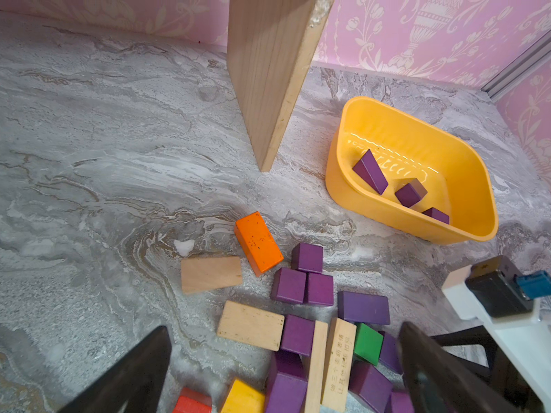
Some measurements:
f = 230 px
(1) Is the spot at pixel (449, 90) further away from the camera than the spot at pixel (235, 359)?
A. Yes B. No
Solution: A. Yes
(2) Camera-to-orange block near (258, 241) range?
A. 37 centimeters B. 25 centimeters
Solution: B. 25 centimeters
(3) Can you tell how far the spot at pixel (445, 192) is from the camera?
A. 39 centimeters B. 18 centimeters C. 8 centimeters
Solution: A. 39 centimeters
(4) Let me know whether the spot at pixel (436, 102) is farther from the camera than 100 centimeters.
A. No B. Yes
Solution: A. No
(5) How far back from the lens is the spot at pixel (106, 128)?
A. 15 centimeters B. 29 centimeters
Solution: B. 29 centimeters
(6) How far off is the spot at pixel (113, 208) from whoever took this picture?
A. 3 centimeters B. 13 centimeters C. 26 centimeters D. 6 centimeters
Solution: C. 26 centimeters
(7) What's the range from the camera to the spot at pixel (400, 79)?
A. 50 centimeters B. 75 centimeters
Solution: A. 50 centimeters
